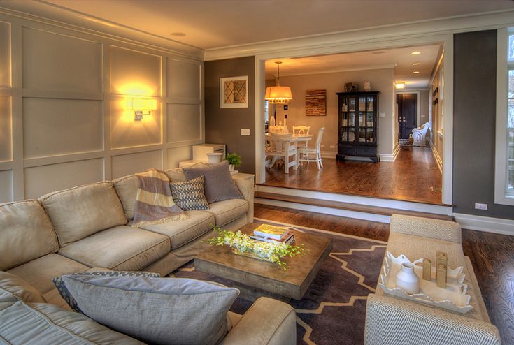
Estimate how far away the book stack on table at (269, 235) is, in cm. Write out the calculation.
Opposite edges: (252, 231), (294, 236)
Actual span ≈ 35.9 cm
Span in pixels = √((294 - 252)² + (236 - 231)²) = 42 px
Focal length ≈ 340 px
Depth = focal length · actual span / span in pixels = 340 · 35.9 / 42 = 290.6 cm
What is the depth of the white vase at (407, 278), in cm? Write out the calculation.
Opposite edges: (408, 262), (408, 293)
Actual span ≈ 17.5 cm
Span in pixels = 293 - 262 = 31 px
Depth = focal length · actual span / span in pixels = 340 · 17.5 / 31 = 191.9 cm
